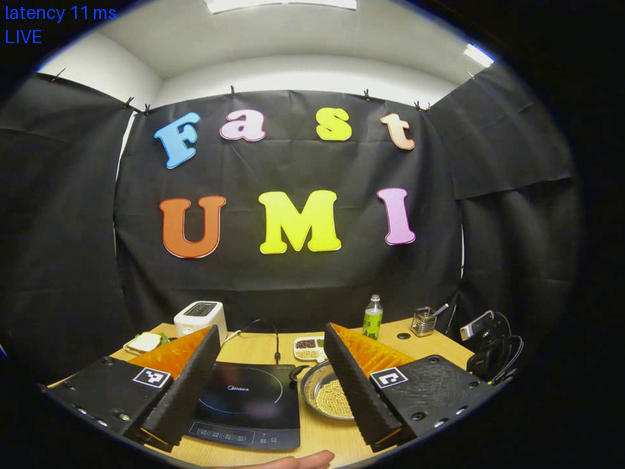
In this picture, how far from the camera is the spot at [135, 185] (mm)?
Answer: roughly 684 millimetres
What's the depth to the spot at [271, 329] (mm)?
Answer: roughly 767 millimetres
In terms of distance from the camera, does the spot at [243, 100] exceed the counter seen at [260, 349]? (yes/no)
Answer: yes
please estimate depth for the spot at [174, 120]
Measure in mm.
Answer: roughly 750 millimetres
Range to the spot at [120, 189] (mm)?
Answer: roughly 655 millimetres
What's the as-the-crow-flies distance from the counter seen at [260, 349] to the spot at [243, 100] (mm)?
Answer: roughly 1286 millimetres
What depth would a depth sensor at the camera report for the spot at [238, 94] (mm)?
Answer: roughly 847 millimetres
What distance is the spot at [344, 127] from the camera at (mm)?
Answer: roughly 928 millimetres
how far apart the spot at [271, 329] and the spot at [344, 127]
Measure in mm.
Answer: roughly 1120 millimetres
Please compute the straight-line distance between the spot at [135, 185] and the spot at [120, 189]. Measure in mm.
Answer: roughly 92 millimetres
